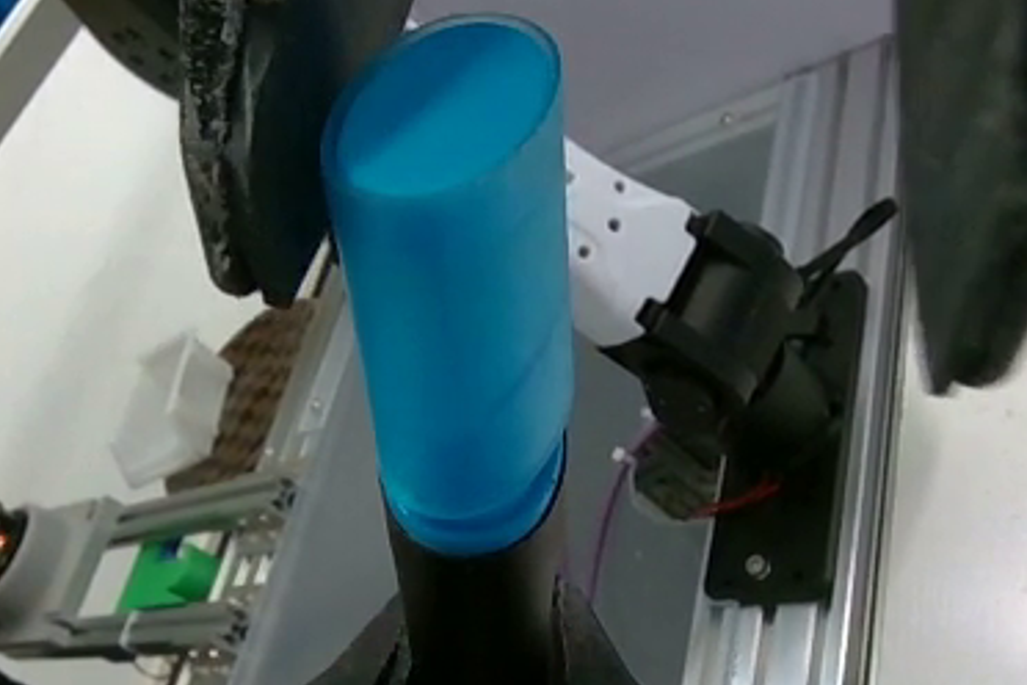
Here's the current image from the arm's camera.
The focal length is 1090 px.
Query: From where this photo was taken, how far away is the blue cap at (443, 142)? Round it. Reply in plain English.
Result: Roughly 7 cm.
Query: how long is the thing, the blue cap at (443, 142)
Round it. Reply in plain English.
Result: 5 cm.
